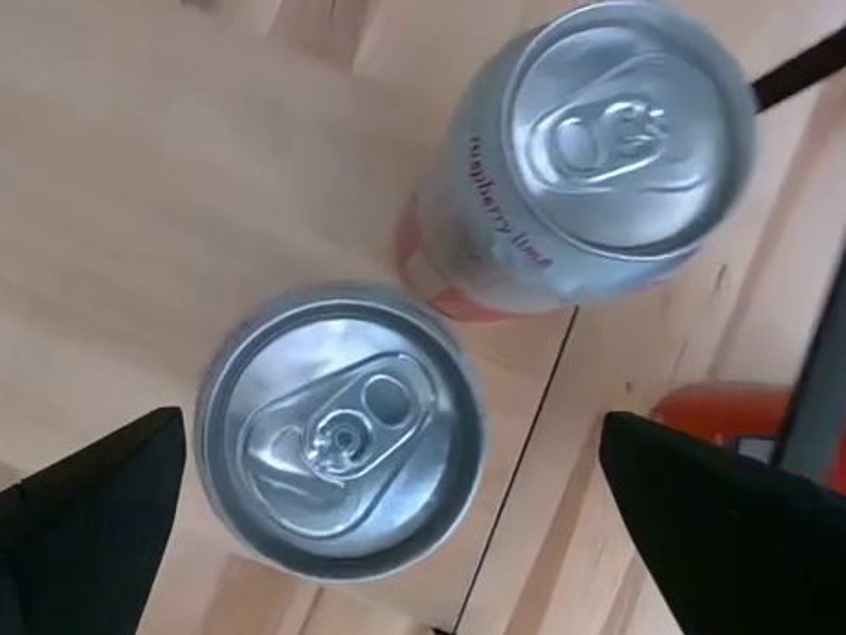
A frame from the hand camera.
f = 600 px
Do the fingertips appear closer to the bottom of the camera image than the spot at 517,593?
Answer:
No.
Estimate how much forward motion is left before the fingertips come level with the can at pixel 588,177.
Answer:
~29 mm.
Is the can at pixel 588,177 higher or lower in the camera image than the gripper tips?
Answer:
Higher.
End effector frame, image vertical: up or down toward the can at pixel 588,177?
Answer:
Up.
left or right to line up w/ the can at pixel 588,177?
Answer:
Right.
